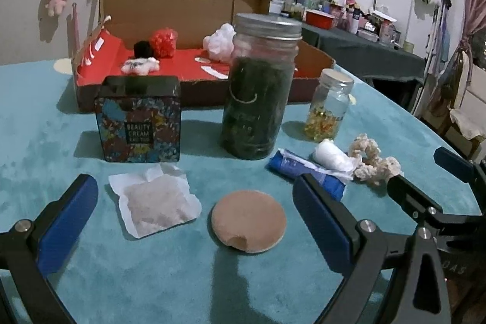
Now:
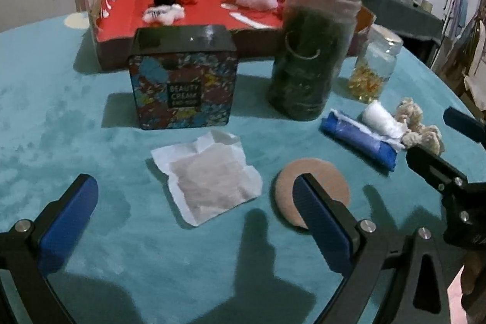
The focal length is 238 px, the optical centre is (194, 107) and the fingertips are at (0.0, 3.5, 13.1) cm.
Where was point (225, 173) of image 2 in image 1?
[166, 197]
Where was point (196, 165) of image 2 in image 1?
[143, 189]
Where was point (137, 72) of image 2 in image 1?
[100, 111]
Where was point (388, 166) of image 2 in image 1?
[333, 197]
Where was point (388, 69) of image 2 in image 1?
[341, 109]
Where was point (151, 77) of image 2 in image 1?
[112, 117]
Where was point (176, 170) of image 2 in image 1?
[127, 193]
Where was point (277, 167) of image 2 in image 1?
[218, 197]
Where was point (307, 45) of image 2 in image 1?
[247, 90]
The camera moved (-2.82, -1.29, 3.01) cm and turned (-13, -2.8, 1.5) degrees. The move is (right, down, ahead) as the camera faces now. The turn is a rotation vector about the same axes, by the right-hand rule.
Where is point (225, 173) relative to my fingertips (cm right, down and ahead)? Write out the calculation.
Same point in image 1: (166, 197)
Lens distortion: small
Without the rotation = (166, 197) rotated by (13, 2.8, -1.5) degrees = (181, 139)
Shift in x = 181 − 225 = -44 px
Pixels from centre = 181 − 194 = -13 px
Depth = (focal length × move right − pixels from centre × move ahead) / shift = (238 × (-2.82) − (-13) × 3.01) / (-44) = (-671.16 − (-39.13)) / (-44) = -632.03 / (-44) = 14.4 cm
Right of the camera = (x − centre x) × depth / focal length = (225 − 194) × 14.4 / 238 = 1.9 cm
Down from the camera = (y − centre y) × depth / focal length = (173 − 107) × 14.4 / 238 = 4.0 cm
From the fingertips = (right, down, depth) − fingertips = (1.9, 4.0, 14.4) − (0.0, 3.5, 13.1) = (1.9, 0.5, 1.3) cm
Is that point where the fingertips would close? maybe
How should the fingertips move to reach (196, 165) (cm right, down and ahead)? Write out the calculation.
Same point in image 1: (143, 189)
Lens distortion: too large to triangulate
Estimated depth ≈ 14.4 cm
Right of the camera = (x − centre x) × depth / focal length = (196 − 194) × 14.4 / 238 = 0.1 cm
Down from the camera = (y − centre y) × depth / focal length = (165 − 107) × 14.4 / 238 = 3.5 cm
From the fingertips = (right, down, depth) − fingertips = (0.1, 3.5, 14.4) − (0.0, 3.5, 13.1) = (0.1, 0.0, 1.3) cm
Is that point where the fingertips would close? maybe
